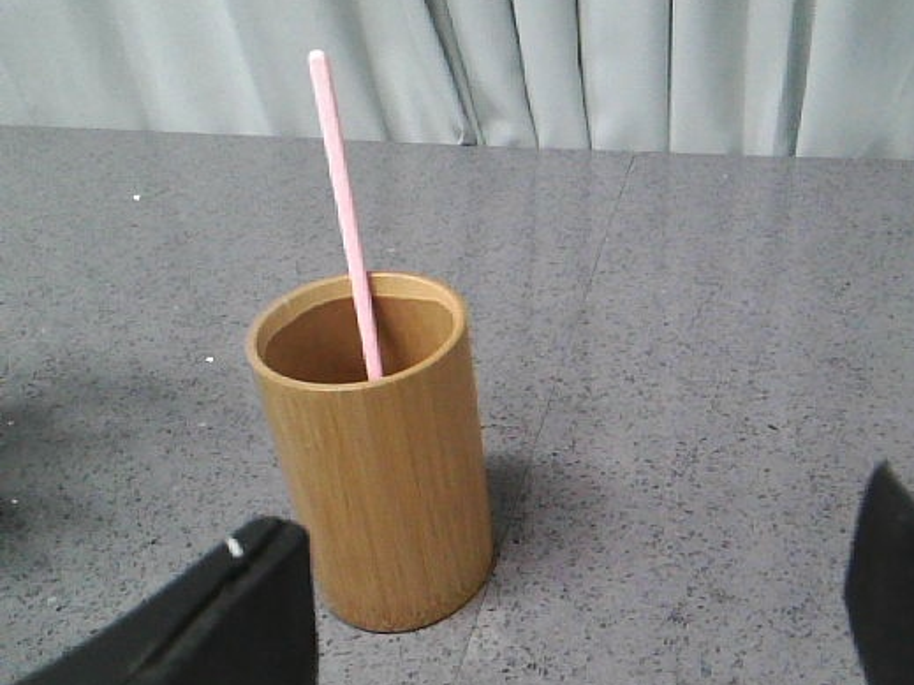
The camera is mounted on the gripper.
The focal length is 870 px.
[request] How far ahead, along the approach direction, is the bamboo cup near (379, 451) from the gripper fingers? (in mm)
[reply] Around 180 mm forward.
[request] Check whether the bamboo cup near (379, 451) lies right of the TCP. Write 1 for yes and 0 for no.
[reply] 0
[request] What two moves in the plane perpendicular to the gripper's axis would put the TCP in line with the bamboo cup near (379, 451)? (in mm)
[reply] Move 69 mm left and 78 mm down.
